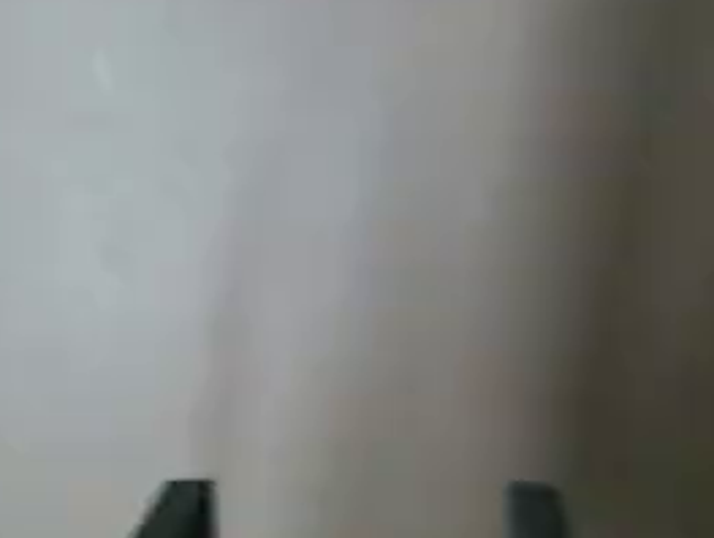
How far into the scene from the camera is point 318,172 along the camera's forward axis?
0.561m

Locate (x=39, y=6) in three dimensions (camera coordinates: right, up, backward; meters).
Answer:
(-0.163, 0.135, -0.542)

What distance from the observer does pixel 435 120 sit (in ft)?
1.802

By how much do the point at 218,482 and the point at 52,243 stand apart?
16.6cm

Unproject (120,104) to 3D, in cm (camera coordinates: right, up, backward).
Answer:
(-12.3, 8.7, -55.6)

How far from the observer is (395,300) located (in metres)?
0.582

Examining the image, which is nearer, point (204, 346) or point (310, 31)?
point (310, 31)

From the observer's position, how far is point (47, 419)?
61.5 cm

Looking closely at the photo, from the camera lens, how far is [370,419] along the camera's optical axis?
23.83 inches

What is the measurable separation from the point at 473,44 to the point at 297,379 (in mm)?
210

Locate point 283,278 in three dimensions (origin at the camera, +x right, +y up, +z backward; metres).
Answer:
(-0.039, -0.004, -0.581)

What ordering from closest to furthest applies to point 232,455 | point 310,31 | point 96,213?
point 310,31 < point 96,213 < point 232,455

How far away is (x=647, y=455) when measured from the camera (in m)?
0.603

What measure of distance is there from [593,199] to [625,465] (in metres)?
0.160

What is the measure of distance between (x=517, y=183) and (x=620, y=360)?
11.8cm

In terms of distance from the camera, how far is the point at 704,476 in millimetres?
605

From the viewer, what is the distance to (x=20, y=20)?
0.545 m

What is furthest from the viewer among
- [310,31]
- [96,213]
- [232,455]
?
[232,455]

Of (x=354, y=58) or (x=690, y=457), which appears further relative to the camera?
(x=690, y=457)

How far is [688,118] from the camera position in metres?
0.541

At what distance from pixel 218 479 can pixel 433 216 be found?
0.654ft

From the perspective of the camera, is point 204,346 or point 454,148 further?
point 204,346

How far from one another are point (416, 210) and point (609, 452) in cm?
18.1
